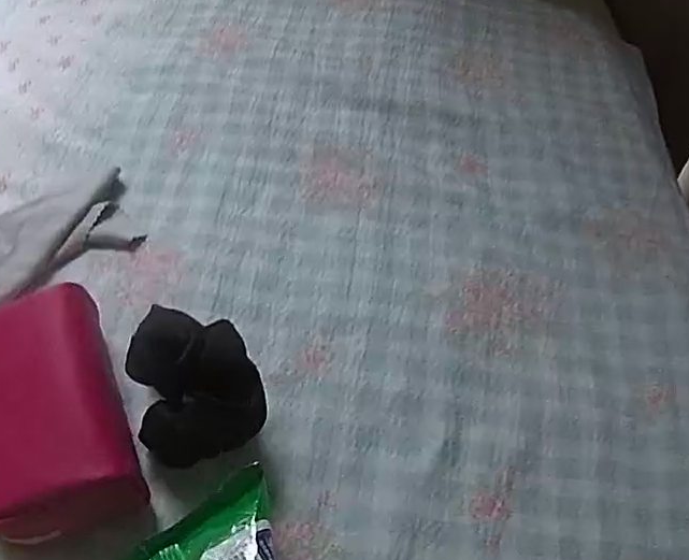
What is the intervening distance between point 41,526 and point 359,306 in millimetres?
174

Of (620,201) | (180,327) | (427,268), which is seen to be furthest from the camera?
(620,201)

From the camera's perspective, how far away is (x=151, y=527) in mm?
244

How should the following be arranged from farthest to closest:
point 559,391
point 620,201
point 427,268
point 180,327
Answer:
point 620,201, point 427,268, point 559,391, point 180,327

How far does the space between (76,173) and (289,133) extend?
0.126 metres

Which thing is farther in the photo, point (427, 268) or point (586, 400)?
point (427, 268)

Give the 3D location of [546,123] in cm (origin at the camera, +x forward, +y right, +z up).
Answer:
(41.6, 13.3, 10.8)

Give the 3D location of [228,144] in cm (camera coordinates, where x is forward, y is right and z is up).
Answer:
(37.9, -6.6, 8.1)

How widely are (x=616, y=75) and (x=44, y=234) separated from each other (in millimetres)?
409

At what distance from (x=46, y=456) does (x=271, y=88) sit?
0.277m

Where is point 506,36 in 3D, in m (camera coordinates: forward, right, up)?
(0.478, 0.126, 0.193)

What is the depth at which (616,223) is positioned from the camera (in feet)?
1.198

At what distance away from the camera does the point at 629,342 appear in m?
0.316

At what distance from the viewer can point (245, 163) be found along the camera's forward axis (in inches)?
14.56

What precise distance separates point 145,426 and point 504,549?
0.155m

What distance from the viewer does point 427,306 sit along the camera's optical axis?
0.319m

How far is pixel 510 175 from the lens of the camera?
1.244 feet

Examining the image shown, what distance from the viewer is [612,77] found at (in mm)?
457

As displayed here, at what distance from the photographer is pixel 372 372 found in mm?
295

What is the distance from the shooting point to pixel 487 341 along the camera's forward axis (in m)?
0.310

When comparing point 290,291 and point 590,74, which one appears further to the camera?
point 590,74

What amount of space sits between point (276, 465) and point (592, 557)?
14.2 centimetres
